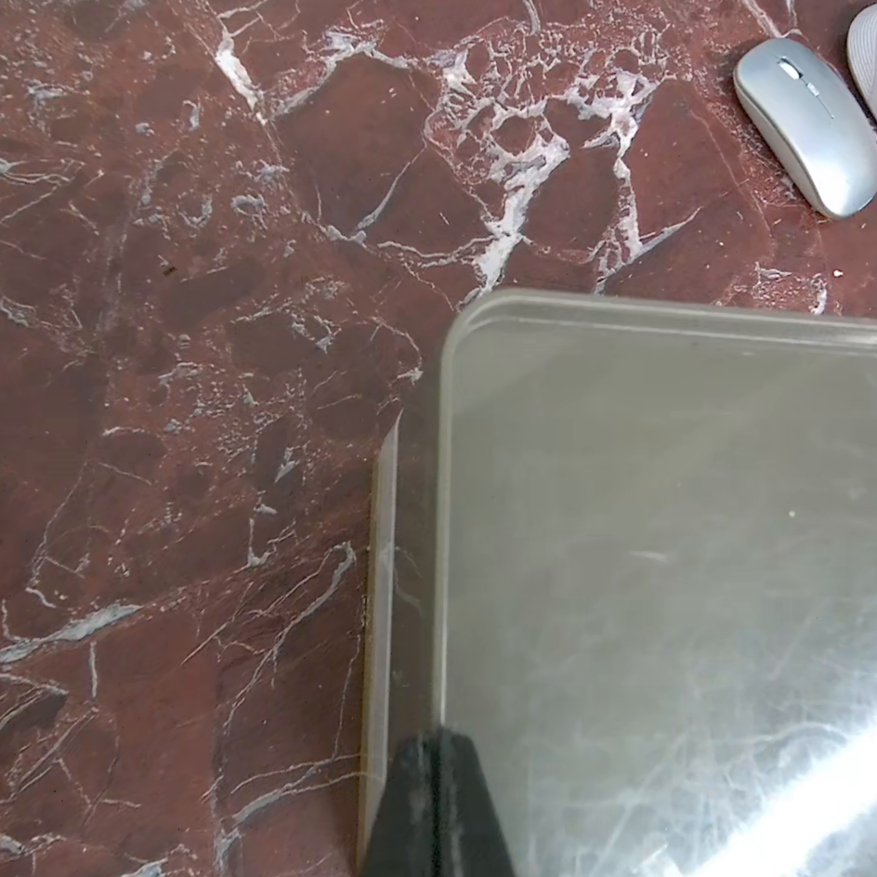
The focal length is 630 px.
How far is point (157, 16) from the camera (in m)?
0.33
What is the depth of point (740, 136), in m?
0.38
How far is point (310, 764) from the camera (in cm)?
28.8
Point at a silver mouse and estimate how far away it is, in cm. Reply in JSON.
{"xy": [802, 106], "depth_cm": 36.7}
